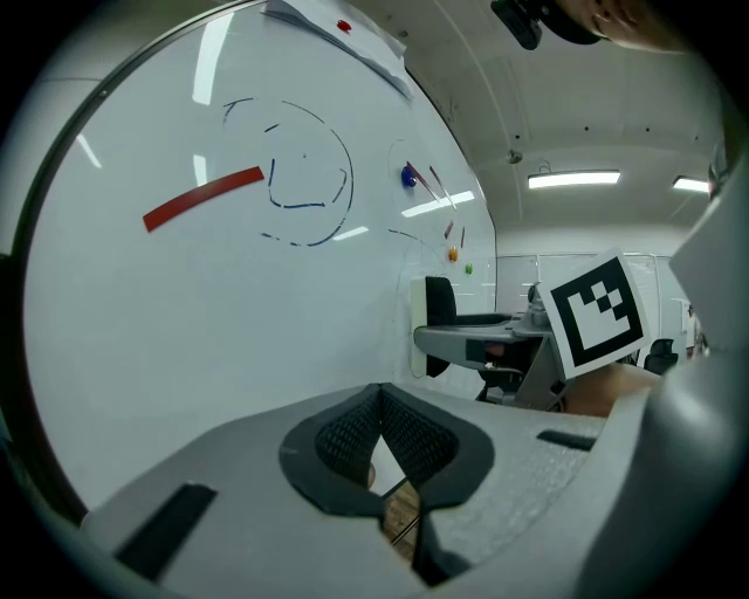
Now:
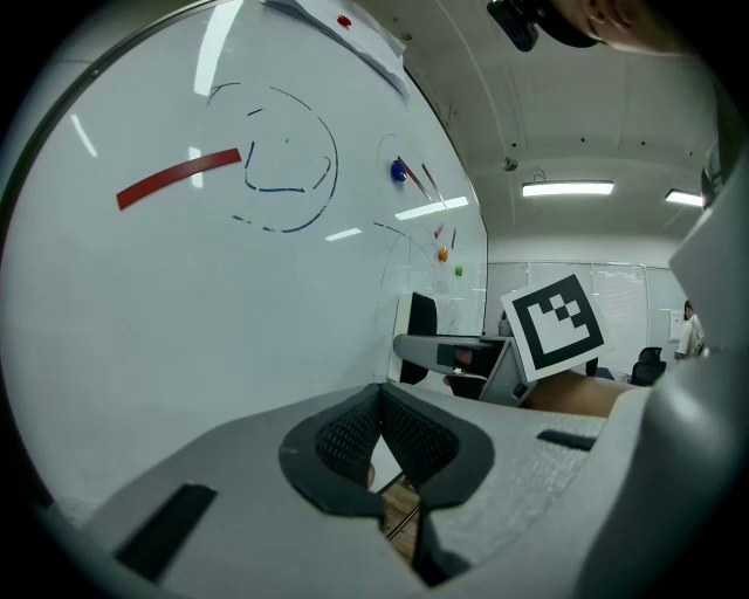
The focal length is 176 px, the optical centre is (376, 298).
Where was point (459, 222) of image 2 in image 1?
[467, 220]
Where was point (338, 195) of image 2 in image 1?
[356, 207]
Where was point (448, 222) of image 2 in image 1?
[457, 221]
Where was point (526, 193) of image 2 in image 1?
[532, 185]
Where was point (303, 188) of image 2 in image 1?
[324, 203]
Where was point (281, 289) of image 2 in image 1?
[310, 299]
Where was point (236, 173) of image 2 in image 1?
[261, 191]
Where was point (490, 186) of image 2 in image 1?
[496, 179]
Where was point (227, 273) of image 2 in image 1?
[261, 287]
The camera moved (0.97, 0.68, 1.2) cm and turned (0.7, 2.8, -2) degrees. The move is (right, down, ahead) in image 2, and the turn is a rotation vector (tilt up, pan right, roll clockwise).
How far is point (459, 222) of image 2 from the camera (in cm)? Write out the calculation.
Same point in image 1: (467, 220)
Lens distortion: too large to triangulate
Depth ≈ 42.9 cm
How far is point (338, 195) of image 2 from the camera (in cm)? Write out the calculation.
Same point in image 1: (356, 207)
Lens distortion: too large to triangulate
Depth ≈ 14.4 cm
